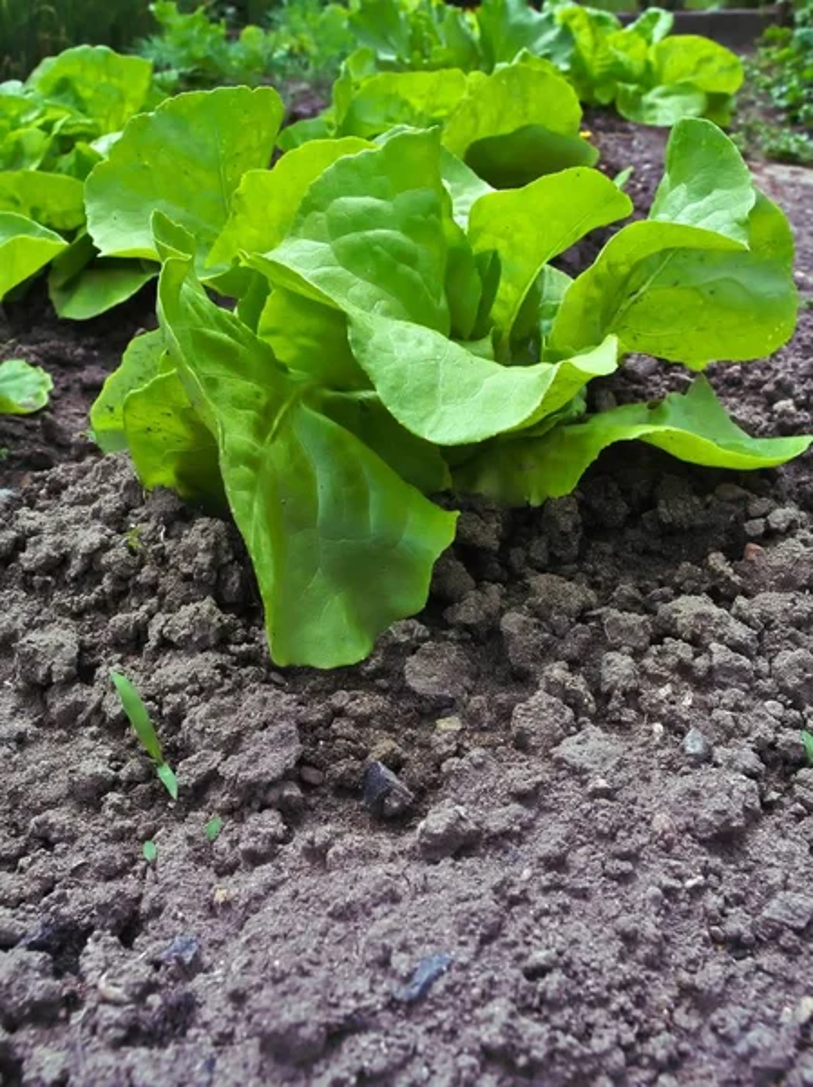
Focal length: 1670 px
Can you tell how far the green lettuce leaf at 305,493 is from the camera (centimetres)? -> 53.2 cm
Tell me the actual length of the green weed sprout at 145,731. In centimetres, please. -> 4.3 cm
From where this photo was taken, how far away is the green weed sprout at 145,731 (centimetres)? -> 50.8 cm
